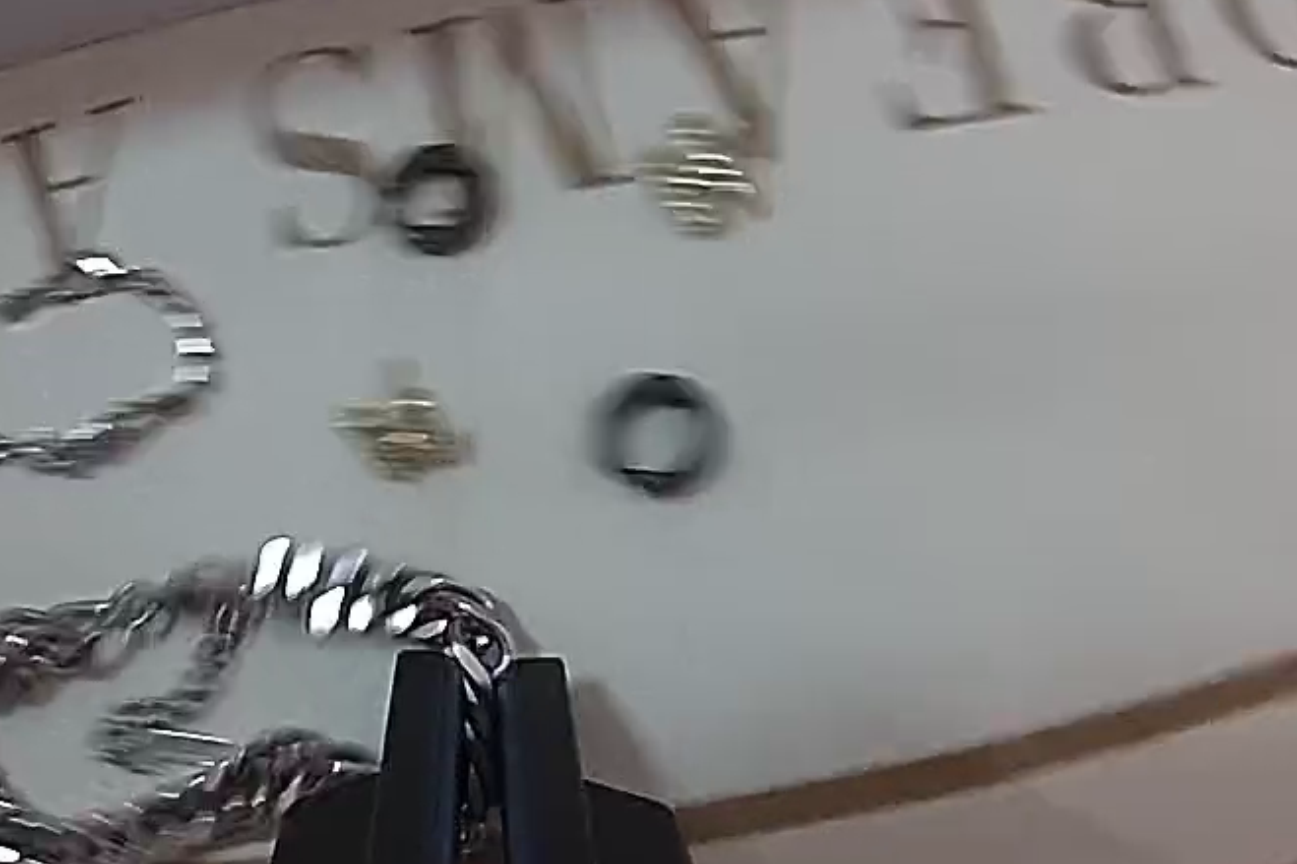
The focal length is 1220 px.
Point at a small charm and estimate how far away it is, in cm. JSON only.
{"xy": [699, 176], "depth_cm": 14.3}
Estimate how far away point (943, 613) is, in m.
0.126
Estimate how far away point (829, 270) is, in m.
0.138
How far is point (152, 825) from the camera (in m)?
0.135
